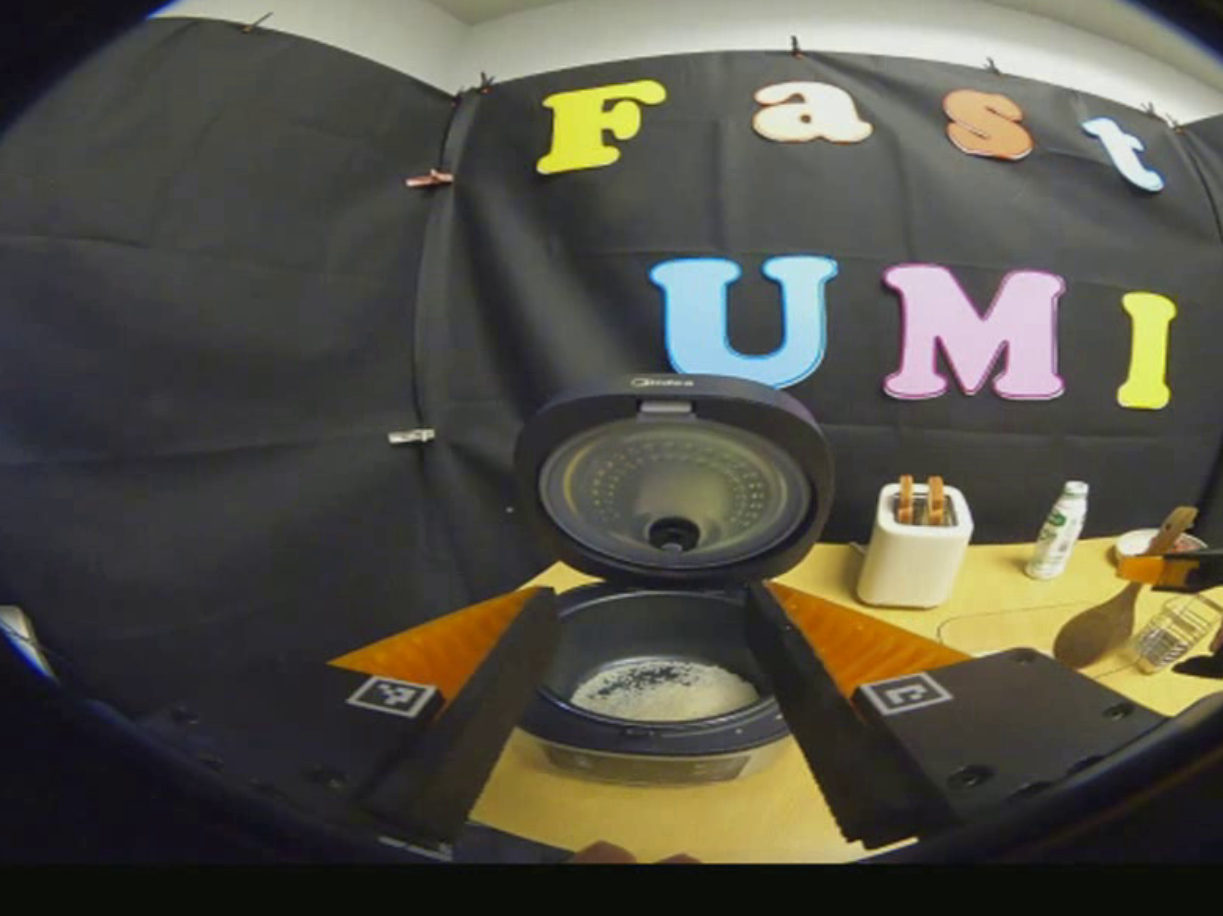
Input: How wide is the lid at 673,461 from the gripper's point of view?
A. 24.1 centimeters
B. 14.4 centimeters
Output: A
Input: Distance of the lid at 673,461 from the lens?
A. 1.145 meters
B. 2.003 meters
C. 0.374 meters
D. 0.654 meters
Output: C
